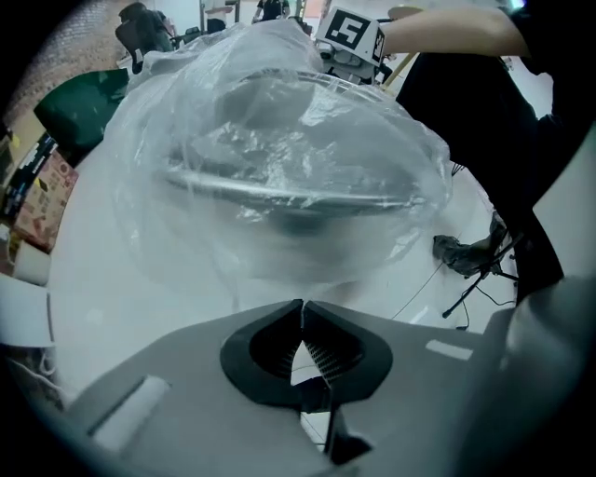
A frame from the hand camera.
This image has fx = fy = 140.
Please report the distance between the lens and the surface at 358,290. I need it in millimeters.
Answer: 335
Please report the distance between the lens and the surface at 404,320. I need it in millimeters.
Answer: 314
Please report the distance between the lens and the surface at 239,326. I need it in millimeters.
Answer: 62
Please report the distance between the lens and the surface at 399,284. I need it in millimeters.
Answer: 354
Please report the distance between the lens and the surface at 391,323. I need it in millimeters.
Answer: 61
